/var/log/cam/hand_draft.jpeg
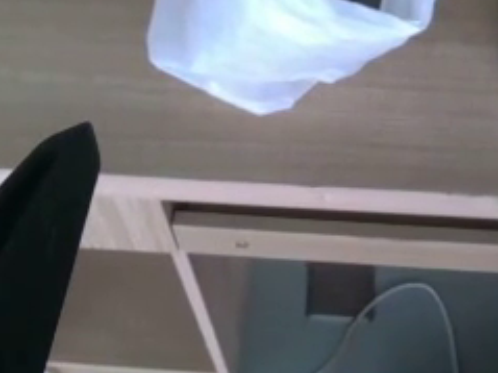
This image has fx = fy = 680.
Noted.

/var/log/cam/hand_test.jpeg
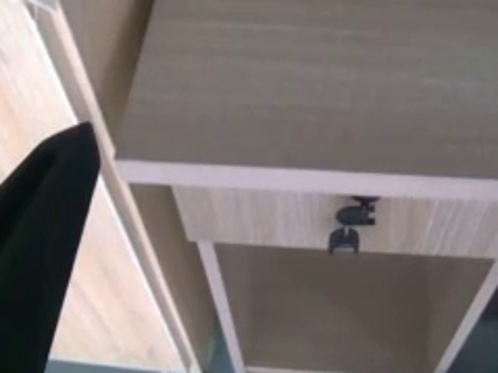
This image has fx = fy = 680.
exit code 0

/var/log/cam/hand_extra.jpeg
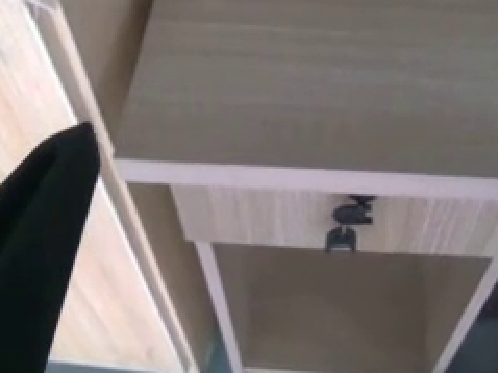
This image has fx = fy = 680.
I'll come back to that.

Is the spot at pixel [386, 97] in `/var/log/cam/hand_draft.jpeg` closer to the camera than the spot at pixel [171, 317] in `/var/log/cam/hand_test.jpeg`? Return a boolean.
True

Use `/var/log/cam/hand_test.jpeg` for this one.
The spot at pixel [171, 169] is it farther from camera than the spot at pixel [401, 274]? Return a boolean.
False

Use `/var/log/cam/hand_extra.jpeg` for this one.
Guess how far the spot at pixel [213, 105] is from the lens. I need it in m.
0.494 m.

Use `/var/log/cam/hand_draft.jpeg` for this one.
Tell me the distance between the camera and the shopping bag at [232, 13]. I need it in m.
0.393 m.

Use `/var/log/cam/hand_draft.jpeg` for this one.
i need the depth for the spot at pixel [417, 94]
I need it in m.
0.492 m.

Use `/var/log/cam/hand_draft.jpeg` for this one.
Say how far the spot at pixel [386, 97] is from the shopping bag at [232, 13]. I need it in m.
0.150 m.

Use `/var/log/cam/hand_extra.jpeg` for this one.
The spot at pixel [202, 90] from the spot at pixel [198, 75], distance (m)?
0.015 m.

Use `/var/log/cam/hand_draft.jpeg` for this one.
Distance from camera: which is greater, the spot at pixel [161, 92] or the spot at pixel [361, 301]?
The spot at pixel [361, 301].

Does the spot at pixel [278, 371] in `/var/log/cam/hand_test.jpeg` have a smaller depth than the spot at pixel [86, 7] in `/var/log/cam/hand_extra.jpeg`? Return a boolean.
False

